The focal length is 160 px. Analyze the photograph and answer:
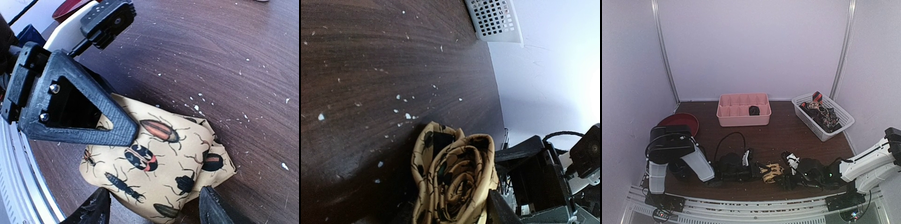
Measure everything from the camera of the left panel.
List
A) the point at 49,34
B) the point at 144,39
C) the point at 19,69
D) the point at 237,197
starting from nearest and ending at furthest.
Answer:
the point at 19,69 < the point at 237,197 < the point at 144,39 < the point at 49,34

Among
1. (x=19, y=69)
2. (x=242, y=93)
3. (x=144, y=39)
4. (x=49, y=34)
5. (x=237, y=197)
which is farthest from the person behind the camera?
(x=49, y=34)

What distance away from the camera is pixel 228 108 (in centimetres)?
14.2

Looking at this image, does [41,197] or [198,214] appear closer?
[198,214]

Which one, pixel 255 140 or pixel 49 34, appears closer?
pixel 255 140

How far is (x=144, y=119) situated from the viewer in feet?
0.329

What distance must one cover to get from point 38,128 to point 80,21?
92 millimetres

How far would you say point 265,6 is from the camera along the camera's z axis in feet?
0.642

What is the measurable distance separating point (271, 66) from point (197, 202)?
0.552ft

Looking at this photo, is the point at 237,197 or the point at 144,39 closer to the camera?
the point at 237,197

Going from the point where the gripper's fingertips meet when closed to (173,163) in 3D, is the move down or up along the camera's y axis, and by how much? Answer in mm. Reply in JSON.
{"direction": "up", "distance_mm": 23}

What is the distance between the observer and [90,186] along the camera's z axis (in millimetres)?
145

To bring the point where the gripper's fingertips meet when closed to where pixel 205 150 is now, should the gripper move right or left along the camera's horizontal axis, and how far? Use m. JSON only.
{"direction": "right", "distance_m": 0.033}

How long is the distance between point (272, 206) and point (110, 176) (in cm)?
13.3

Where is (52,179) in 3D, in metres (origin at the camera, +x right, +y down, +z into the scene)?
(-0.125, 0.086, 0.160)

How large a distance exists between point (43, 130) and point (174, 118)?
87mm

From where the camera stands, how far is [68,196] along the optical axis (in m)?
0.145

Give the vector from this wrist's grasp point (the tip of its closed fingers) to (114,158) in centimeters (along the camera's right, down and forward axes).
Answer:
(-2.4, -2.5, 0.1)

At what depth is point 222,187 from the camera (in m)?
0.112

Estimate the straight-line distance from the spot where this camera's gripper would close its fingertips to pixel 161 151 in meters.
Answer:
0.031

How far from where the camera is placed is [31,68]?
8.8cm

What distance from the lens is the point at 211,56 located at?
0.175 metres

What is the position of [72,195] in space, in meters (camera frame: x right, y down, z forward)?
(-0.087, 0.094, 0.144)

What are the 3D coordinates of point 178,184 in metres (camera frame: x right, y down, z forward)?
(0.016, 0.044, 0.087)

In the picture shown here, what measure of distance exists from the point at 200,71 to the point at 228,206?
0.143 m

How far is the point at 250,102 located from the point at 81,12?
0.586 feet

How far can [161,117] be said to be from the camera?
100 millimetres
